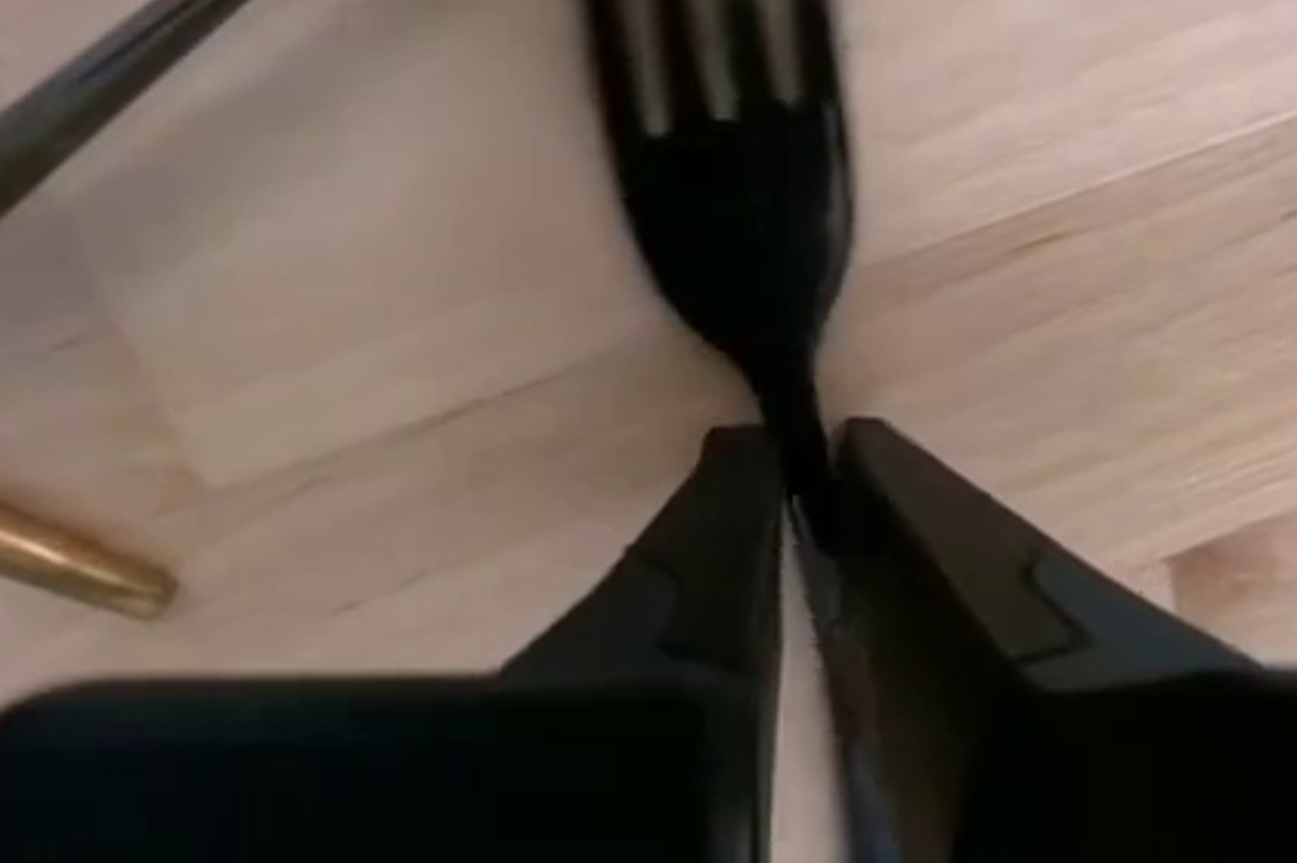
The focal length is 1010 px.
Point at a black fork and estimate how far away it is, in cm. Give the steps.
Position in the image: (738, 165)
Edge pixels: (614, 157), (844, 126)
Apparent size = sqrt((844 - 614)**2 + (157 - 126)**2) = 232 px
Real size ~ 2.2 cm
Distance from the camera = focal length * real size / apparent size = 1010 * 2.2 / 232 = 9.6 cm
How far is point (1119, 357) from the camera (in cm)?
11.0
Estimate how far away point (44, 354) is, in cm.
9.4
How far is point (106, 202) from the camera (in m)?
0.09
